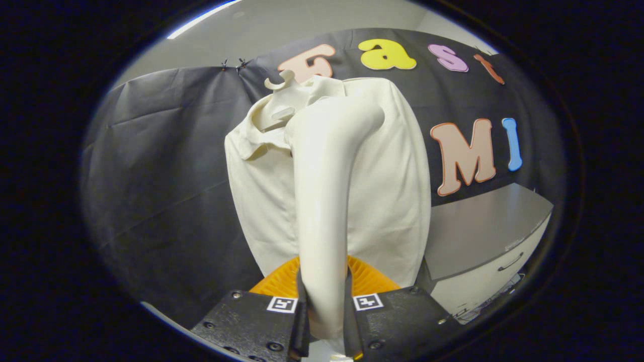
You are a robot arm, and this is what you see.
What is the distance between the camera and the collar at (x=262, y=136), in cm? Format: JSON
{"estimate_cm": 28.1}
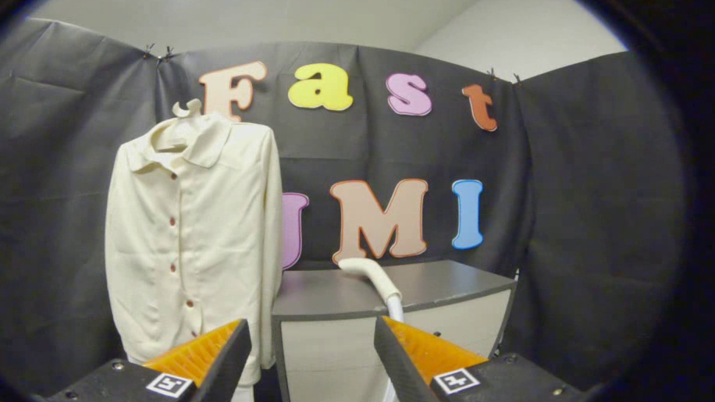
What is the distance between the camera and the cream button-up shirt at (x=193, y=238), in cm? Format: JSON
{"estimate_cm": 39.9}
